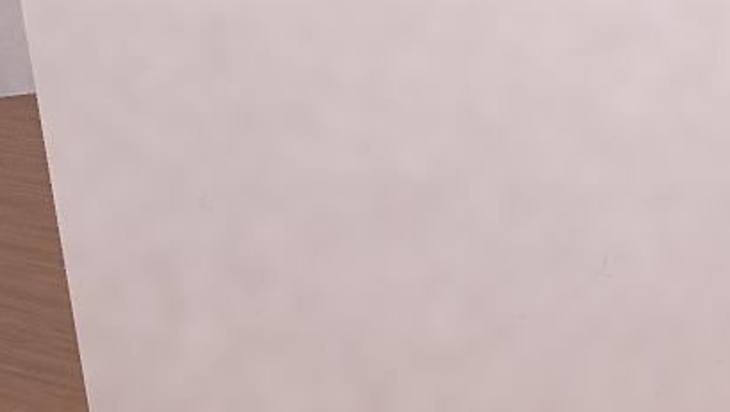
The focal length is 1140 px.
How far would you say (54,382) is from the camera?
2411 mm

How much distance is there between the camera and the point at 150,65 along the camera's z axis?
0.864 m

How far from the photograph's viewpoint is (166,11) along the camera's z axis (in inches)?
33.02

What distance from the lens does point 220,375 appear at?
3.121ft

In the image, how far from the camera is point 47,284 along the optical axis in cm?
283.1

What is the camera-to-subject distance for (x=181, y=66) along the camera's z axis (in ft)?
2.793
